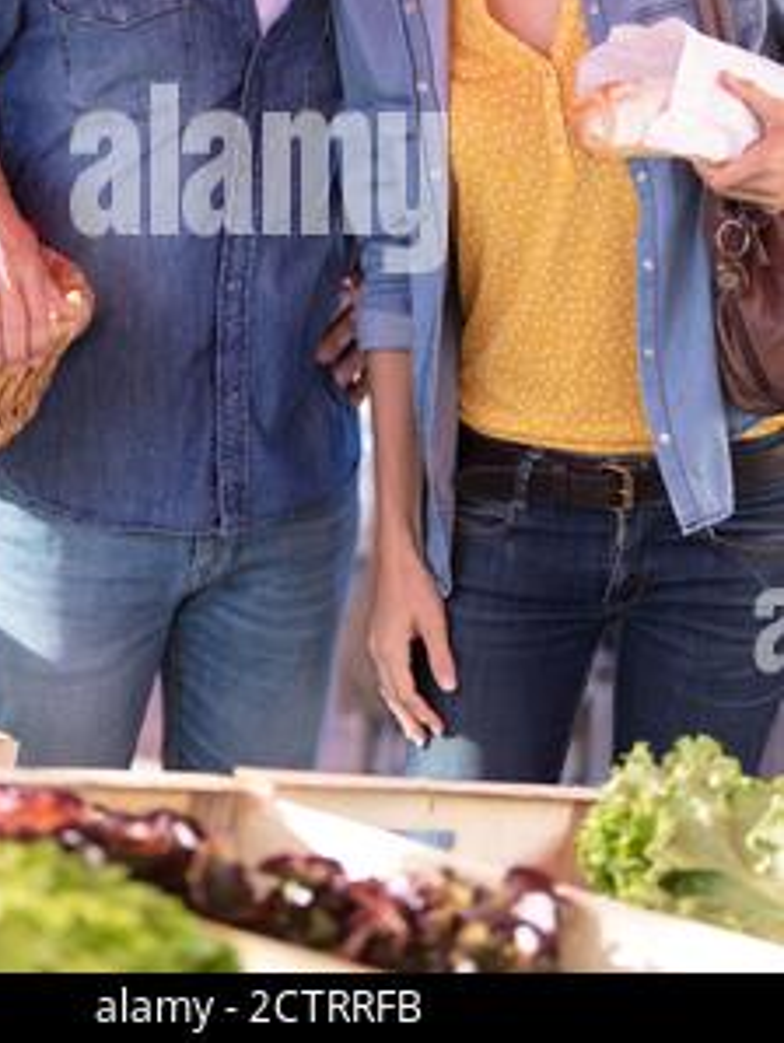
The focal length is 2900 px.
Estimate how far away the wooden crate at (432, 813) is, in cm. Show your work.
Opposite edges: (237, 777), (585, 813)
Physical size ~ 28.5 cm
Size in the image = sqrt((585 - 237)**2 + (813 - 777)**2) = 350 px
Distance = focal length * physical size / size in the image = 2900 * 28.5 / 350 = 236.1 cm
